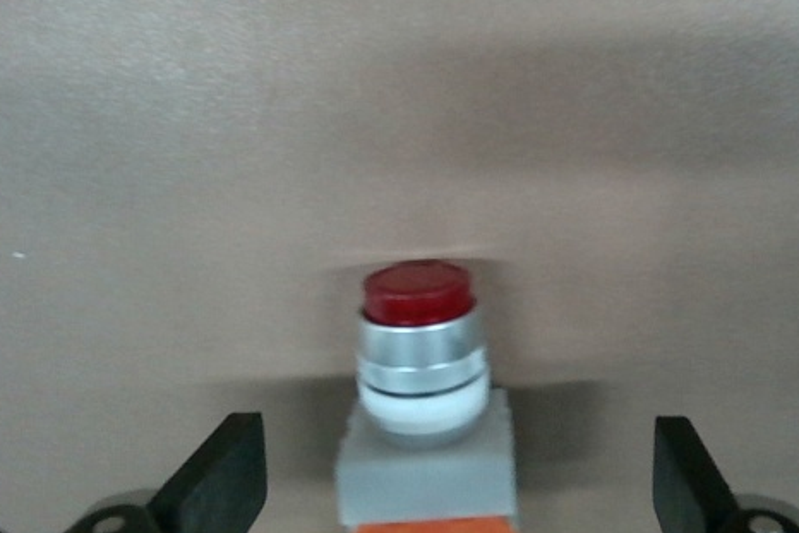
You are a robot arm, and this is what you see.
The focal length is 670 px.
Tell me the distance from the viewpoint to the button @ (419,376). No need to be exact.
Answer: 137 mm
side-to-side offset of the button @ (419,376) from fingertips
No need to be exact.
Answer: 6 mm left
